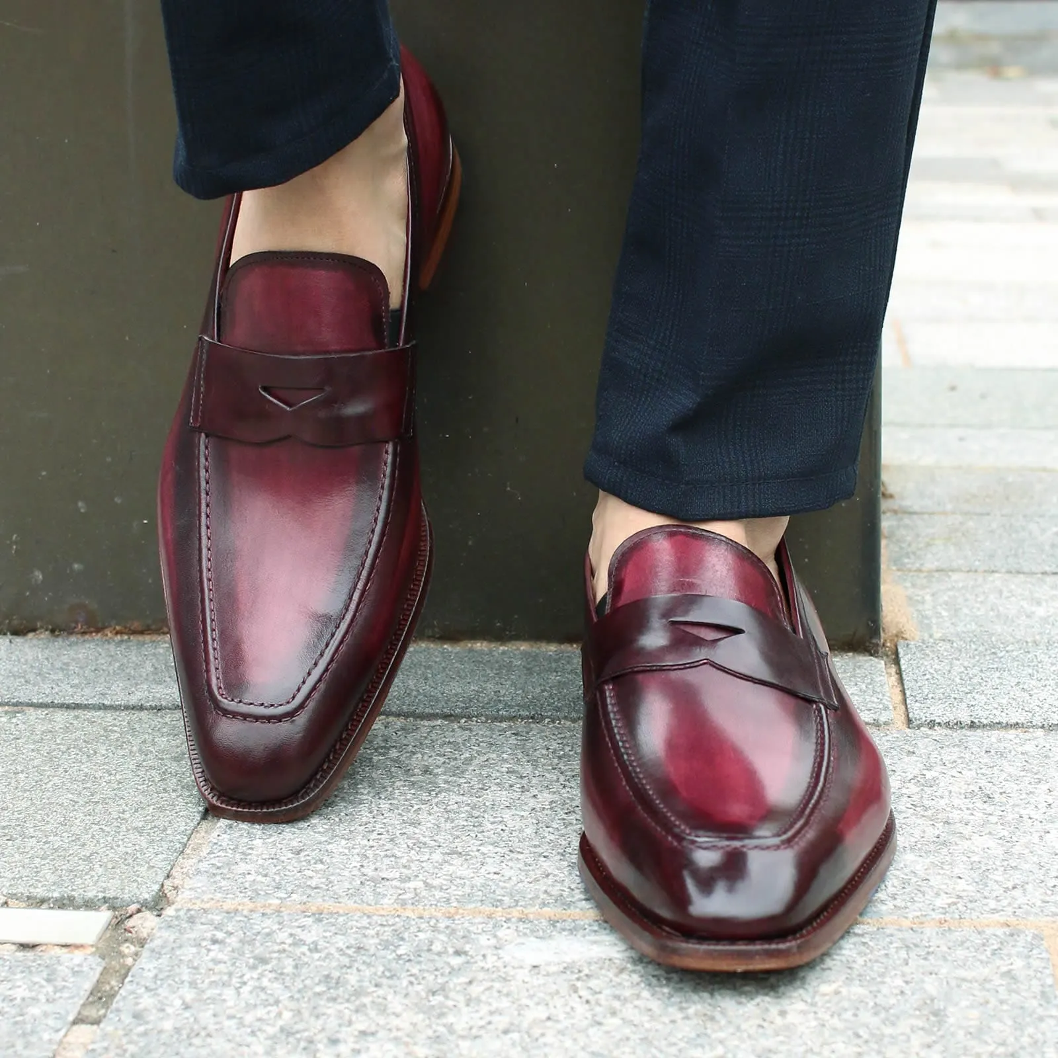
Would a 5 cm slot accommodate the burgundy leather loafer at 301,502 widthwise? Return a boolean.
False
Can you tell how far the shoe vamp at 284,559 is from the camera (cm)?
About 74.9 cm.
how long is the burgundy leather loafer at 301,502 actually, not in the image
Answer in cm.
About 29.7 cm.
